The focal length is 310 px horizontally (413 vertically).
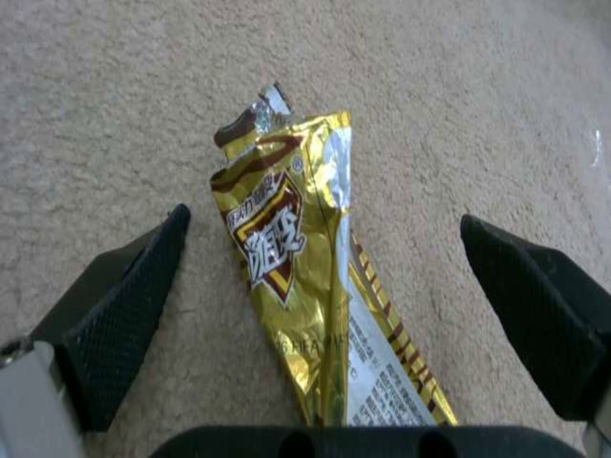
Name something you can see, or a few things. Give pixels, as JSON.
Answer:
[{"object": "gold foil wrapper", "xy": [306, 280]}]

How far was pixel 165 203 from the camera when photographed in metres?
0.122

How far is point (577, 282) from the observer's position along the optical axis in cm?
8.1

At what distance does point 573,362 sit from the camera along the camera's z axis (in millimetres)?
74

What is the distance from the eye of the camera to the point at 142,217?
0.119 m

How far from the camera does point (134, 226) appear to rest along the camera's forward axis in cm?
11.7

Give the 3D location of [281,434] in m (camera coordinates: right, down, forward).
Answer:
(-0.004, 0.024, 0.049)

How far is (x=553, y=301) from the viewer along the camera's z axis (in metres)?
0.078

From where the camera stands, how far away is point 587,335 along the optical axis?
0.070 meters

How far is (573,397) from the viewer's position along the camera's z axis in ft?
0.243
